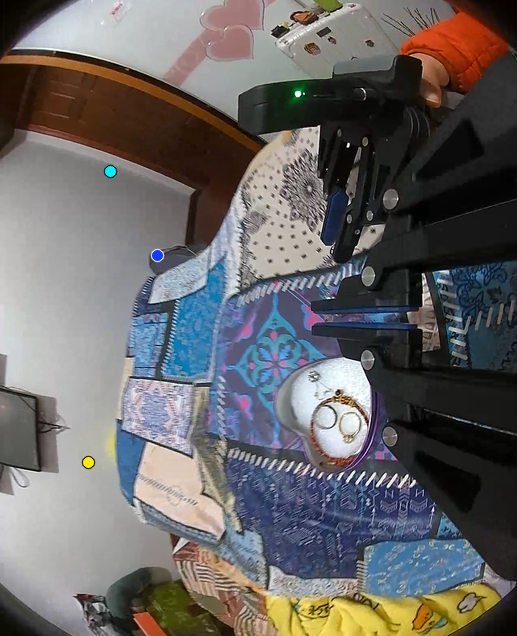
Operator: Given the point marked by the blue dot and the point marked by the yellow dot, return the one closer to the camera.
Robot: The point marked by the yellow dot.
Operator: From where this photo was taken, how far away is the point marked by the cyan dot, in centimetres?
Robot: 152.2 centimetres.
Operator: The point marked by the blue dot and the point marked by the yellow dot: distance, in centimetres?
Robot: 135.6 centimetres.
